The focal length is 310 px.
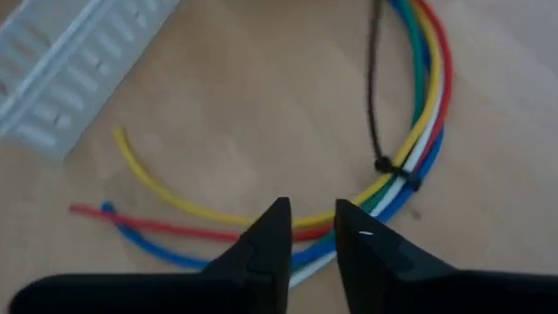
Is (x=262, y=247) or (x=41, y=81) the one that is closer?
(x=262, y=247)

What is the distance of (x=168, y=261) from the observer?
17.7cm

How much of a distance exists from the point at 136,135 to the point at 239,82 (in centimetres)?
8.0

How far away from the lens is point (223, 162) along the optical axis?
0.642 ft

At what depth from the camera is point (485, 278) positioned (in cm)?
3.5

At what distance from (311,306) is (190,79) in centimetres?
16.8

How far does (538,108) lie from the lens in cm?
17.1

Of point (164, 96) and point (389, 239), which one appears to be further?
point (164, 96)

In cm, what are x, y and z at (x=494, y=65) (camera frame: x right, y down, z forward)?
(13.0, -5.5, 18.6)

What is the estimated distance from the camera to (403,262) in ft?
0.202

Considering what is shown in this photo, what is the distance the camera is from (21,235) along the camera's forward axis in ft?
0.645

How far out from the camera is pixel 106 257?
18.1cm

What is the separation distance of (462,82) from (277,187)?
129 mm

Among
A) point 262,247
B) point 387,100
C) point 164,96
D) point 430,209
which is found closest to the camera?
point 262,247

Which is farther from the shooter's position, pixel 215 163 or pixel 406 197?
pixel 215 163

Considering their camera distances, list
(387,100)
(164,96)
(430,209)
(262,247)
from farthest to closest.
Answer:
1. (164,96)
2. (387,100)
3. (430,209)
4. (262,247)

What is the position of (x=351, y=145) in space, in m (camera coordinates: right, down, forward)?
(0.043, -0.007, 0.185)

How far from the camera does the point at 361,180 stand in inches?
6.92

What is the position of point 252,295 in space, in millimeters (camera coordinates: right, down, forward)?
(-4, 20, 44)

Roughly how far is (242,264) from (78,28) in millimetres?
186

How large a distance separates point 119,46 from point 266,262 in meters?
0.202

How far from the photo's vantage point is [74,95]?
7.82 inches

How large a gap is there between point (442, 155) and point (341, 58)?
0.089 metres
